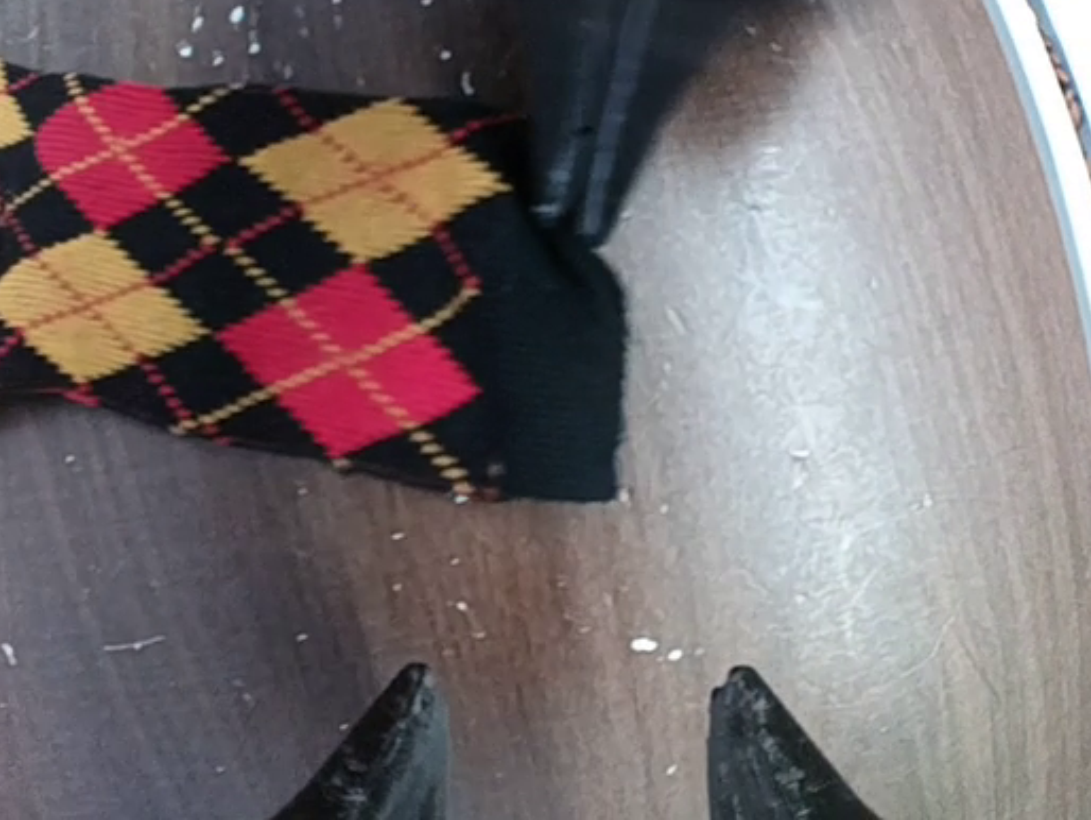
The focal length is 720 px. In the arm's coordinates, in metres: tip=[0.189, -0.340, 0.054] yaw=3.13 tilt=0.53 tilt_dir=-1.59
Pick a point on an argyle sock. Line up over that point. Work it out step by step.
Argyle sock: at (304, 272)
Spot straight below the gripper: (575, 613)
Offset right in the picture ≈ -0.056 m
Offset up in the picture ≈ 0.068 m
Picture right, in the arm's axes = (cos(yaw), sin(yaw)) = (cos(3.13), sin(3.13)) = (-1.000, 0.012)
Picture up, in the arm's axes = (-sin(yaw), cos(yaw)) = (-0.012, -1.000)
Move = offset right * picture right + offset up * picture up = -0.056 * (-1.000, 0.012) + 0.068 * (-0.012, -1.000) = (0.055, -0.069) m
Target = tip + move = (0.189, -0.340) + (0.055, -0.069) = (0.244, -0.409) m
Distance to move = sqrt(0.055^2 + (-0.069)^2) = 0.088 m
Already lined up (within 0.02 m)? 0.088 >= 0.02, so no
